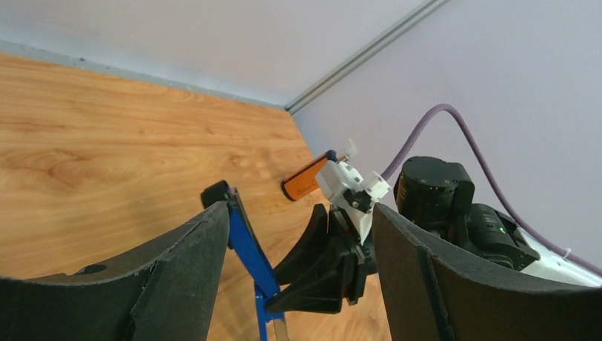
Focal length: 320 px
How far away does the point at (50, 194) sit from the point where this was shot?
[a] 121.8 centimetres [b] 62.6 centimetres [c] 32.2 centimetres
c
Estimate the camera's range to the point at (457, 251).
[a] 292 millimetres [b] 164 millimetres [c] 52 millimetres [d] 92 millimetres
d
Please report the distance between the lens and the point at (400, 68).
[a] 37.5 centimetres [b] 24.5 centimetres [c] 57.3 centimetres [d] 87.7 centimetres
d
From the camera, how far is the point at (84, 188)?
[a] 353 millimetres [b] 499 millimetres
a
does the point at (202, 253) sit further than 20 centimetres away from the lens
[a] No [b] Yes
a
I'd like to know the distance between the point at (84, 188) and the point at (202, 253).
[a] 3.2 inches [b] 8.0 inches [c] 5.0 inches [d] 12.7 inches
d
